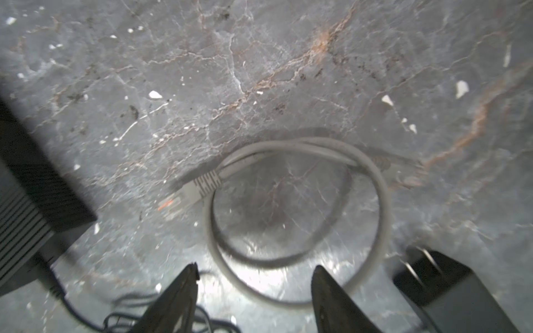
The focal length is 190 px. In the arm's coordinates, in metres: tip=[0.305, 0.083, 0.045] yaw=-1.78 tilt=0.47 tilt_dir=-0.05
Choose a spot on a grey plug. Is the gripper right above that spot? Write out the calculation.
Grey plug: at (185, 196)
Spot straight below the gripper: (257, 243)
Error right in the image: about -0.044 m
Error up in the image: about 0.034 m
Image right, in the arm's axes = (cos(yaw), sin(yaw)) = (cos(-1.78), sin(-1.78)) = (-0.208, -0.978)
Image up, in the arm's axes = (-sin(yaw), cos(yaw)) = (0.978, -0.208)
Move = error right * image right + error up * image up = -0.044 * (-0.208, -0.978) + 0.034 * (0.978, -0.208) = (0.042, 0.036) m
New position = tip + move = (0.305, 0.083) + (0.042, 0.036) = (0.347, 0.119) m
Length of the move = sqrt(0.042^2 + 0.036^2) = 0.055 m
Lined up (within 0.02 m)? 0.055 >= 0.02, so no
